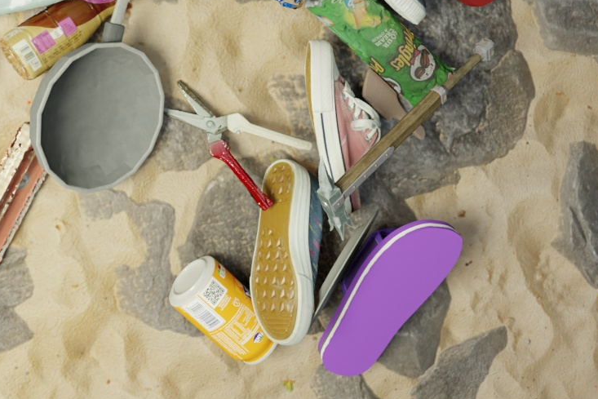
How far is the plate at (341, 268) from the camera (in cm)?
97.3
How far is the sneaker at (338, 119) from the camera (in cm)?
97.4
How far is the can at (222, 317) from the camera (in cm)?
96.3
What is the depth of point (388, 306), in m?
0.997
